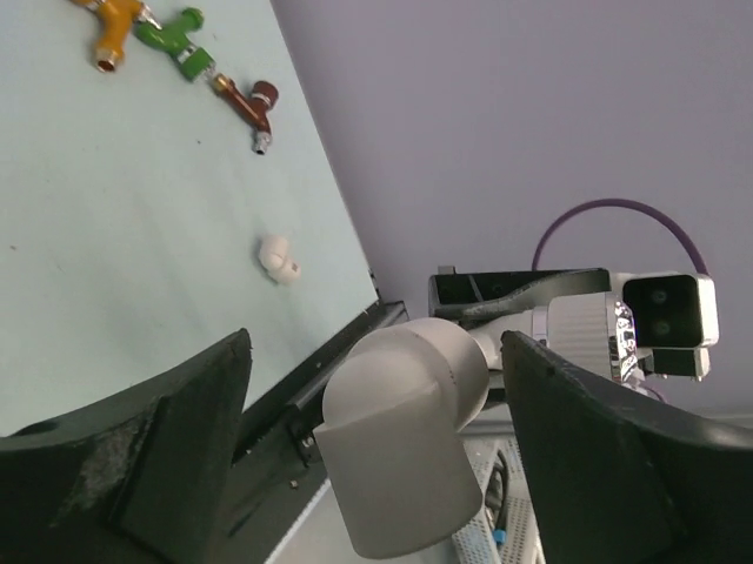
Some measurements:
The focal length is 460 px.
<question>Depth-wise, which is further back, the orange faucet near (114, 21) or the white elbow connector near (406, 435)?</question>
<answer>The more distant is the orange faucet.</answer>
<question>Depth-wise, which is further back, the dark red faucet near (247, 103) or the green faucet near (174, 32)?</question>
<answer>The more distant is the dark red faucet.</answer>
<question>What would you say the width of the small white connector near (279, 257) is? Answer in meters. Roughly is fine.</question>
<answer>Just about 0.04 m.</answer>
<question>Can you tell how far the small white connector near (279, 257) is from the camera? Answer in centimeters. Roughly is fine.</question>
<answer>Approximately 61 cm.</answer>
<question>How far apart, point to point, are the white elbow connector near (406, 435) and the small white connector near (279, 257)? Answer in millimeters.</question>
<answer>526 mm</answer>
